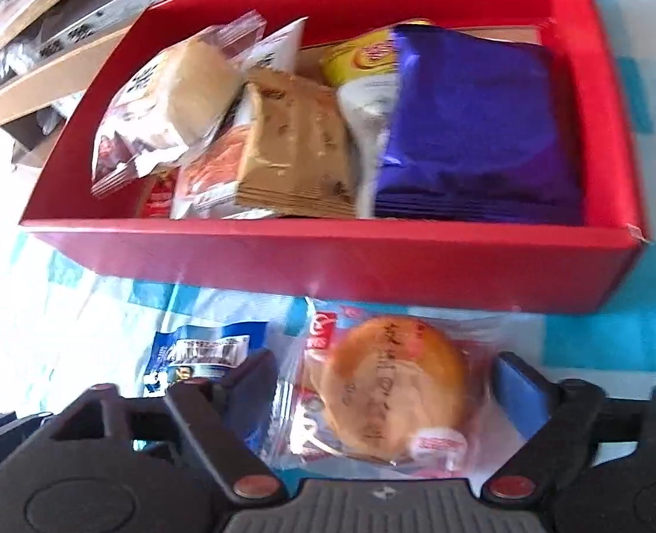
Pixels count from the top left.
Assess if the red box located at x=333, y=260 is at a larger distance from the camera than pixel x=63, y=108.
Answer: No
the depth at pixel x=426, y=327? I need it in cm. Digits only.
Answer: 15.2
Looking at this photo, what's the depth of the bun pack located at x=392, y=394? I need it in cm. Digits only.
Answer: 14.1
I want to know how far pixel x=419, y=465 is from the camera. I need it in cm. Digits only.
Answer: 12.8
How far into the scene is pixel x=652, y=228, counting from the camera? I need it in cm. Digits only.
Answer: 14.4
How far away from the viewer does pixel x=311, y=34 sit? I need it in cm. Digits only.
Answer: 25.9
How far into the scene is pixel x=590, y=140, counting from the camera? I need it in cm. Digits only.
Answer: 13.3
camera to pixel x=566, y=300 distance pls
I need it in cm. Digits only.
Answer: 13.1
